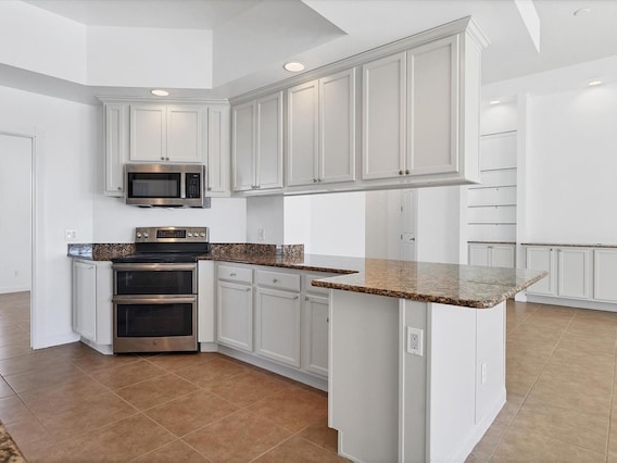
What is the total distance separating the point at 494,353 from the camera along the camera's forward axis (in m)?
2.37

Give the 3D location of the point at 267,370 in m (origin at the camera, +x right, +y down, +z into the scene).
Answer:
(-0.34, 1.15, 3.21)

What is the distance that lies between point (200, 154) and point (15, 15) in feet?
5.87

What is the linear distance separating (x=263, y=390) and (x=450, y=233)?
13.3ft

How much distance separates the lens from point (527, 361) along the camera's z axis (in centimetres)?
333

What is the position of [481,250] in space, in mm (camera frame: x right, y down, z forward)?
(2744, 301, 6133)

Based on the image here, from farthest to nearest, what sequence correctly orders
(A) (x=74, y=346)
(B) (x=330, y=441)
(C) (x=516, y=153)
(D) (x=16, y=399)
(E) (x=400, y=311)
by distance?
(C) (x=516, y=153) → (A) (x=74, y=346) → (D) (x=16, y=399) → (B) (x=330, y=441) → (E) (x=400, y=311)

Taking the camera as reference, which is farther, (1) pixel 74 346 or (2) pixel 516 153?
(2) pixel 516 153

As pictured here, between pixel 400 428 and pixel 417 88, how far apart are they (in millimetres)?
2091

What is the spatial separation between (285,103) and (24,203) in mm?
5974

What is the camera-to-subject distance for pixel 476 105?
8.51 feet

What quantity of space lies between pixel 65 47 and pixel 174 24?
97 centimetres

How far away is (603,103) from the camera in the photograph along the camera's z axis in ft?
17.4

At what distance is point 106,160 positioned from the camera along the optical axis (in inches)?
153

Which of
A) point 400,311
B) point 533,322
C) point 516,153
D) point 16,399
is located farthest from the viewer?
point 516,153

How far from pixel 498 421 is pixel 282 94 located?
297 cm

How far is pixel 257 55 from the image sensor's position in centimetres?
321

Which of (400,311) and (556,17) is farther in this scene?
(556,17)

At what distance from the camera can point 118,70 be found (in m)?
3.55

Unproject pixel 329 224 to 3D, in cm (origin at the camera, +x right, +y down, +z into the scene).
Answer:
(22, -7, 402)

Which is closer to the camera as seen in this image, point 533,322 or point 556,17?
point 556,17

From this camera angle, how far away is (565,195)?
18.5 ft

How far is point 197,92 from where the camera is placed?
3748mm
